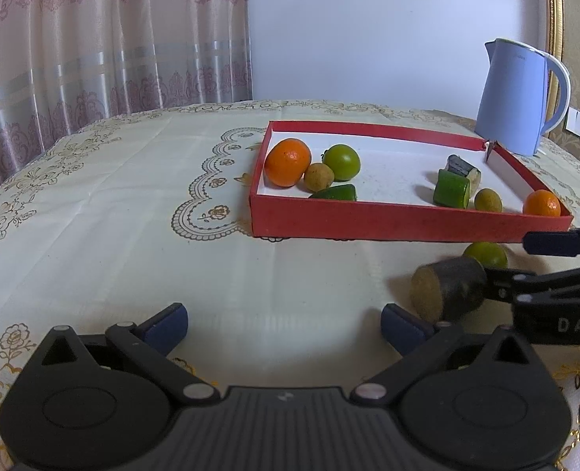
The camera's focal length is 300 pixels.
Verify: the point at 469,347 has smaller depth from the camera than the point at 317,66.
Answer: yes
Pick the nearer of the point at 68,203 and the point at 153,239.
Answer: The point at 153,239 is nearer.
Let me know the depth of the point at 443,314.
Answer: Estimated at 12.9 centimeters.
